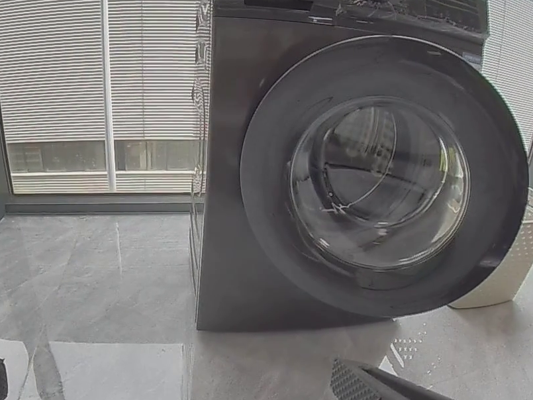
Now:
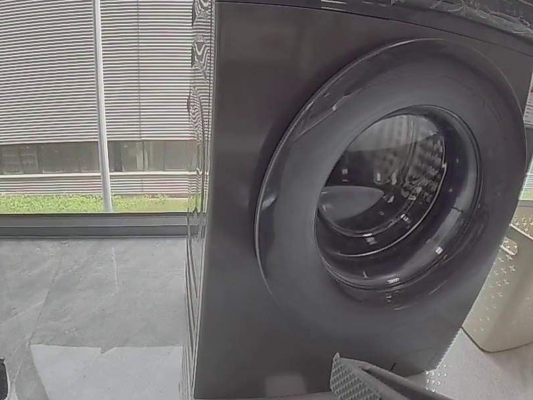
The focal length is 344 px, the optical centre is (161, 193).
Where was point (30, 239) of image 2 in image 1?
[50, 214]
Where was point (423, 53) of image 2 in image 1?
[363, 49]
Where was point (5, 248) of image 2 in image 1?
[29, 222]
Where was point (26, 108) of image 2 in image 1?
[50, 98]
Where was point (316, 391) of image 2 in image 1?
[299, 328]
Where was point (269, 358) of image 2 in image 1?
[257, 291]
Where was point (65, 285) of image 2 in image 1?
[84, 249]
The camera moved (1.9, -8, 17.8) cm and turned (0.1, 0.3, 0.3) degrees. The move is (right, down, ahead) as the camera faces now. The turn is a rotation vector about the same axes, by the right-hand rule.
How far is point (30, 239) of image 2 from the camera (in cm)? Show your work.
Match in image 1: (50, 214)
Lens distortion: too large to triangulate
Depth by eye: about 125.7 cm
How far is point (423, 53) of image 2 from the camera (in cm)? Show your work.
Match in image 1: (363, 49)
Lens distortion: too large to triangulate
Depth by eye: about 35.9 cm
